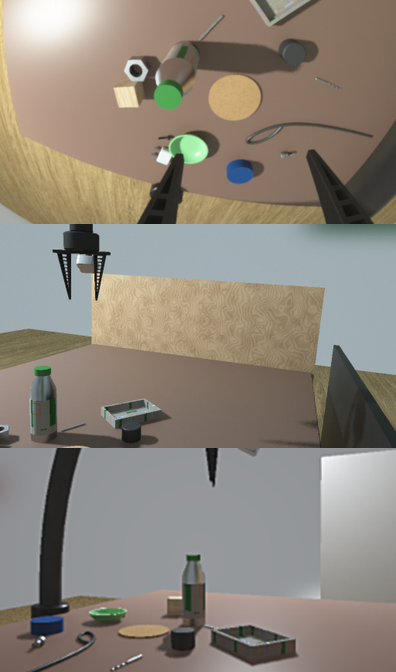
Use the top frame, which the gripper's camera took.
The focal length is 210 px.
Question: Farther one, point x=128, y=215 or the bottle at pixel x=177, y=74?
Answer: point x=128, y=215

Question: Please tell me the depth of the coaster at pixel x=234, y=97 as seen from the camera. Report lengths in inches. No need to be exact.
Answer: 15

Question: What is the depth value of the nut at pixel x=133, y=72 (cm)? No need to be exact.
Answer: 36

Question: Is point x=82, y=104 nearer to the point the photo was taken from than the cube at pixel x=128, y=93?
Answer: No

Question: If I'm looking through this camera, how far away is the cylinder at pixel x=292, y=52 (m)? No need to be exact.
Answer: 0.30

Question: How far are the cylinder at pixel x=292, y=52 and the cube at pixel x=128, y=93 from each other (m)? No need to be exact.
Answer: 0.27

